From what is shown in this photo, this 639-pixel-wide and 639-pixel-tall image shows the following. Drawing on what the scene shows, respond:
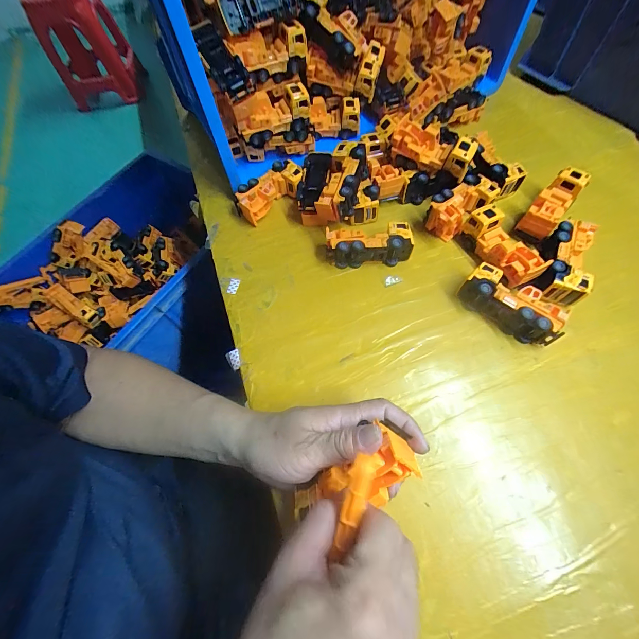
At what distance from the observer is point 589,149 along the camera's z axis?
18.65 inches

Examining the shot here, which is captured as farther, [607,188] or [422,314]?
[607,188]

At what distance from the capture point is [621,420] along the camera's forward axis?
292mm

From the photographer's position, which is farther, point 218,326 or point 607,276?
point 218,326

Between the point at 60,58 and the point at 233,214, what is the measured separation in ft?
7.626

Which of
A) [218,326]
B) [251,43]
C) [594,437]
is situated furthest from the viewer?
[218,326]

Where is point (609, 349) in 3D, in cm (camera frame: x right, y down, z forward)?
(30.4, 3.1, 32.0)

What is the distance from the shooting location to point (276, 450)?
227 millimetres

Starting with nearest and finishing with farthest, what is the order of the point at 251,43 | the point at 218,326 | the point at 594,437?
1. the point at 594,437
2. the point at 251,43
3. the point at 218,326

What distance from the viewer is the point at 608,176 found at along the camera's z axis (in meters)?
0.454

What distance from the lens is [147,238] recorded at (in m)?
0.667

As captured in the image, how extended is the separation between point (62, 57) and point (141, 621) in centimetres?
264.6

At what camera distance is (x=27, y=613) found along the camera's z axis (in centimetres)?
17.9

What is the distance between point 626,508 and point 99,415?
0.485 metres

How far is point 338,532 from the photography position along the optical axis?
7.65 inches

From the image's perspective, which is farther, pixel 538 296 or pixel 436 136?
pixel 436 136

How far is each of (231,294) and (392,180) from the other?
253 mm

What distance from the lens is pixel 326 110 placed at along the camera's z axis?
0.469 metres

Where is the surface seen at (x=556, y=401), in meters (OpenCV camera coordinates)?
(0.235, 0.081, 0.303)

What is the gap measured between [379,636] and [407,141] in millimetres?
447

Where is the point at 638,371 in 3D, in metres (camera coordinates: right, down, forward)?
(0.323, 0.053, 0.310)

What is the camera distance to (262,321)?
1.179ft

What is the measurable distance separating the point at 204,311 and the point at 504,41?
698 millimetres
